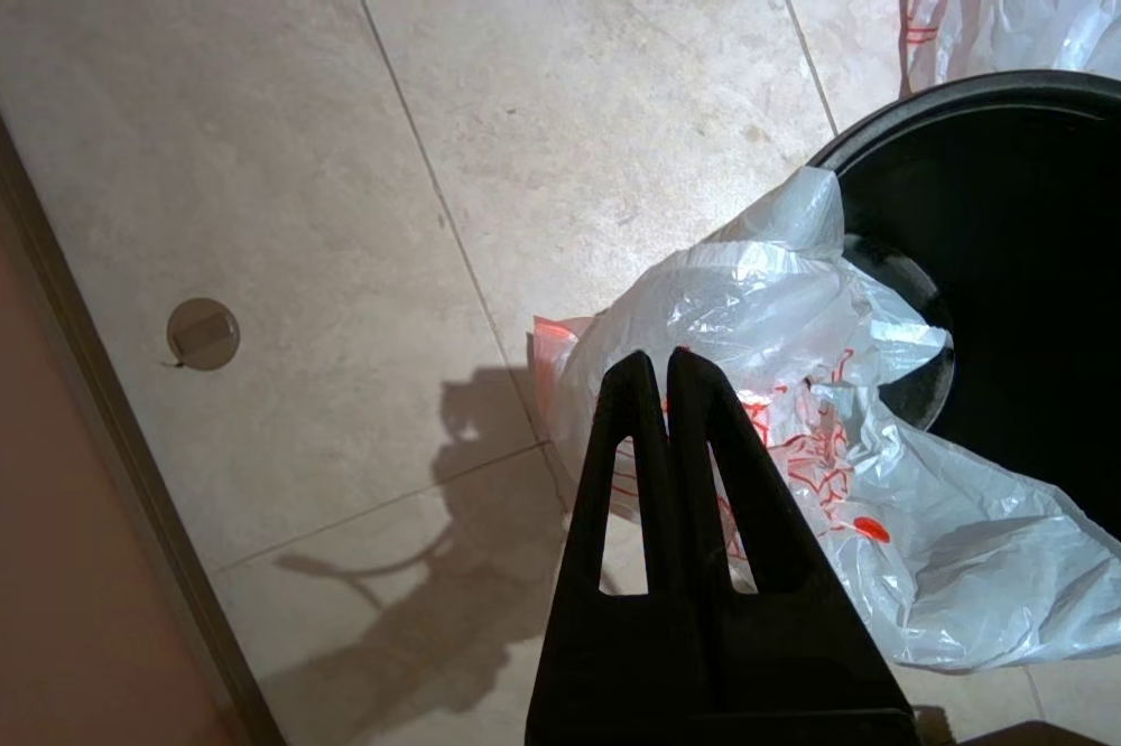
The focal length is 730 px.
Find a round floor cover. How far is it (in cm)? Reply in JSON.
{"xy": [202, 333], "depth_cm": 58.4}
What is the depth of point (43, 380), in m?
0.510
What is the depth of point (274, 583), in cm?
61.6
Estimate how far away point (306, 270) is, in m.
0.577
